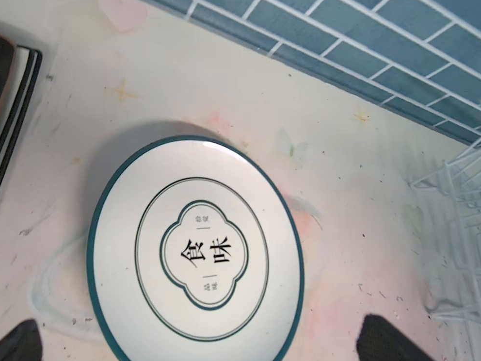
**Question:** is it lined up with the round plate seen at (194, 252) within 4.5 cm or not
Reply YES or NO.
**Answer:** NO

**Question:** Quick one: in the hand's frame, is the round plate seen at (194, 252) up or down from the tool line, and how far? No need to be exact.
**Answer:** down 11 cm

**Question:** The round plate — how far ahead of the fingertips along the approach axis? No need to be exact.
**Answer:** 14 cm

